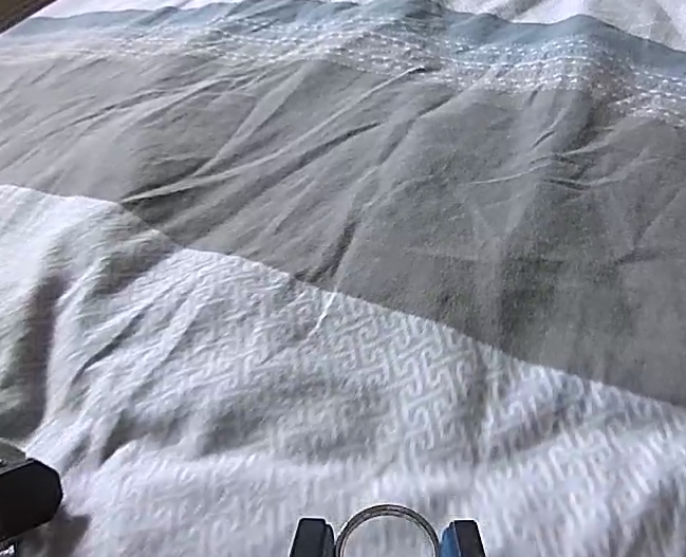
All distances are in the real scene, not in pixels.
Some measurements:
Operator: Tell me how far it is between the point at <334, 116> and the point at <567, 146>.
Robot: Estimated: 11.3 centimeters.
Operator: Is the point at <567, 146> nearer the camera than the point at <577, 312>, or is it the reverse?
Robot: The point at <577, 312> is closer to the camera.
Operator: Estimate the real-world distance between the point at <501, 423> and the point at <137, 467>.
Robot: Approximately 10.3 centimeters.
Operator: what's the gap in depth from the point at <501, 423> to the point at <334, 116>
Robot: My estimate is 14.5 centimeters.
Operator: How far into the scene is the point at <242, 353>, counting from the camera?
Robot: Depth: 20.2 centimeters.
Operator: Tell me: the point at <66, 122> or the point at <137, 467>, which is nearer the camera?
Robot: Pretty sure it's the point at <137, 467>.
